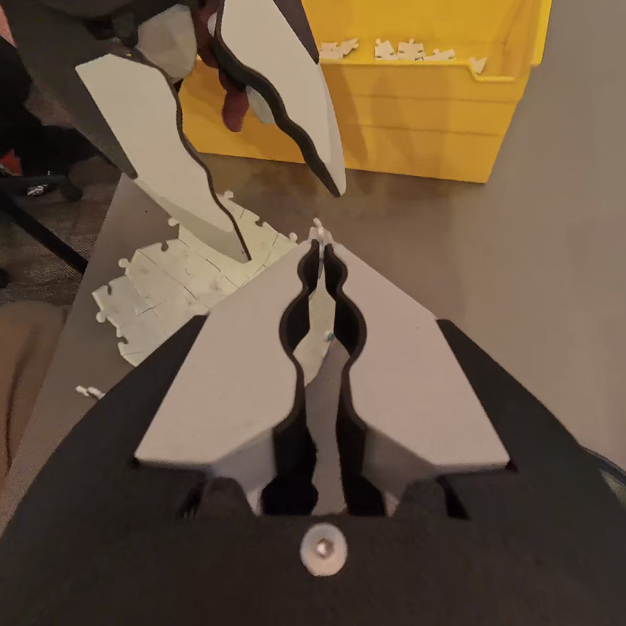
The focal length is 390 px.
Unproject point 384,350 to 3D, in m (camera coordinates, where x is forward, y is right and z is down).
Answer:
(0.087, 0.016, 0.008)

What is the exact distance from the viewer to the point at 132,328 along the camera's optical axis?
0.23 m

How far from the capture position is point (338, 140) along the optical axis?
0.17m

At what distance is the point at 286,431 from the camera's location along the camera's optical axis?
0.07 meters

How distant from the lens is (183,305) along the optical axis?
230 millimetres

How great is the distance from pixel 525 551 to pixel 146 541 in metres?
0.05

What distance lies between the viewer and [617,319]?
0.744ft

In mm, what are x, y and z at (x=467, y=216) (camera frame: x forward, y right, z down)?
(279, 114, -73)

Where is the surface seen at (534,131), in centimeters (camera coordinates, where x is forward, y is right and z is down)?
(30.2, 18.0, -14.9)

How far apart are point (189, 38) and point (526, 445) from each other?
0.625 ft

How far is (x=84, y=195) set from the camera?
1468 mm

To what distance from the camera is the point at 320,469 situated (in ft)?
0.74

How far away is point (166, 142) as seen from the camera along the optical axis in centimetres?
14.5

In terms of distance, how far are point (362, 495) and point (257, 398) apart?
6.42 inches

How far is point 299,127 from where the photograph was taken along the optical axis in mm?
160
